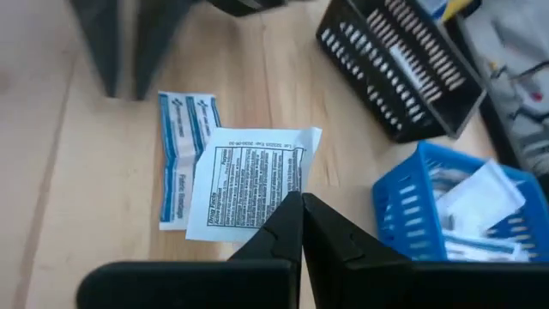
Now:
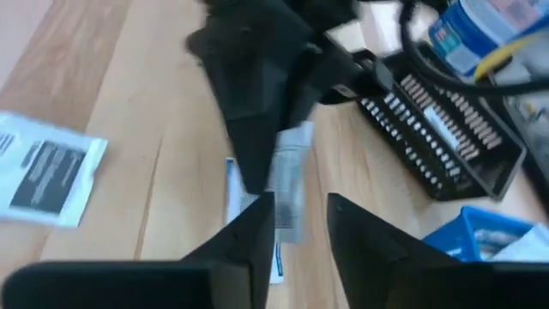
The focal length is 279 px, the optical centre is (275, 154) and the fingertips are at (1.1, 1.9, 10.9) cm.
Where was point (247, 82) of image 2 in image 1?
out of view
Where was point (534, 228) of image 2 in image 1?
[486, 165]
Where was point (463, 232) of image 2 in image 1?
[418, 169]
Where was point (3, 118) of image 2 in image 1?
out of view
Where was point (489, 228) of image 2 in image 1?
[443, 166]
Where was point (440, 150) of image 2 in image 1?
[401, 87]
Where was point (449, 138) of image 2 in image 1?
[413, 79]
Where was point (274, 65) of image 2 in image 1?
out of view
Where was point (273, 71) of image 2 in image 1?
out of view
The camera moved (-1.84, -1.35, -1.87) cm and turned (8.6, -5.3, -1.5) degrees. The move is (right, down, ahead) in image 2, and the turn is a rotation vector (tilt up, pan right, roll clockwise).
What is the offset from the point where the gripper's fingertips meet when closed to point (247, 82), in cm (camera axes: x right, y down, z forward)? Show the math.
Same point in image 1: out of view, so can't triangulate
Depth by eye ~ 12.0 cm
Right of the camera = (x - centre x) * depth / focal length = (247 - 275) * 12.0 / 279 = -1.2 cm
Down from the camera = (y - centre y) * depth / focal length = (82 - 154) * 12.0 / 279 = -3.1 cm
Offset = (right, down, depth) - fingertips = (-1.2, -3.1, 12.0) - (1.1, 1.9, 10.9) = (-2.3, -5.0, 1.1) cm
Is that point where the fingertips would close? no
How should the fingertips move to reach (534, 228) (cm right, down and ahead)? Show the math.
Same point in image 1: (486, 165)
Lens distortion: small, but the shift is too small to rely on once the turn is undone
Depth by eye ~ 20.6 cm
Right of the camera ~ 19.4 cm
Down from the camera ~ 5.6 cm
Offset = (right, down, depth) - fingertips = (19.4, 5.6, 20.6) - (1.1, 1.9, 10.9) = (18.3, 3.7, 9.7) cm
Is that point where the fingertips would close? no
